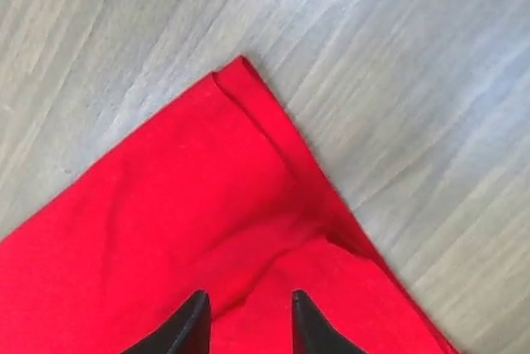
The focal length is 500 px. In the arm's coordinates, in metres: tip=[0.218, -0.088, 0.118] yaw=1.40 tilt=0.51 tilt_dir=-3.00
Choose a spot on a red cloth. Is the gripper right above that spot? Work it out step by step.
Red cloth: at (164, 272)
Where the gripper would land: (292, 195)
Error right in the image ≈ -0.071 m
Error up in the image ≈ -0.048 m
Image right, in the arm's axes = (cos(yaw), sin(yaw)) = (cos(1.40), sin(1.40)) = (0.170, 0.985)
Image up, in the arm's axes = (-sin(yaw), cos(yaw)) = (-0.985, 0.170)
Move = error right × image right + error up × image up = -0.071 × (0.170, 0.985) + (-0.048) × (-0.985, 0.170) = (0.035, -0.078) m
New position = tip + move = (0.218, -0.088) + (0.035, -0.078) = (0.253, -0.166) m
Distance to move = √(0.035² + (-0.078)²) = 0.085 m
Lined up (within 0.02 m)? 0.085 ≥ 0.02, so no
